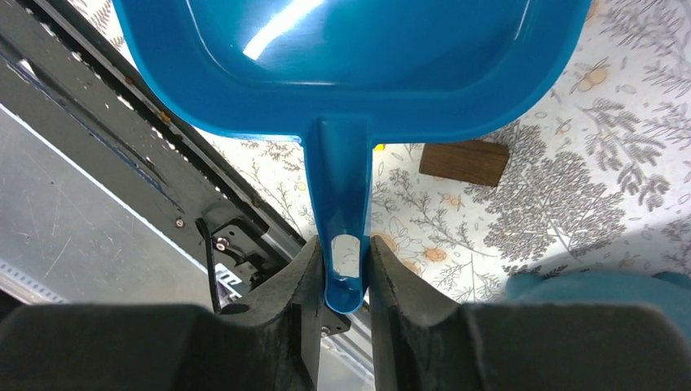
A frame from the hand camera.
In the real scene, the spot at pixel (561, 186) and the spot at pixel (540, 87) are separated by 215 mm, point to point.
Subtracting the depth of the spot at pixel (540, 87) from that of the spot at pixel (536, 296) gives 213 mm.
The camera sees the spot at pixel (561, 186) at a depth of 270 mm.
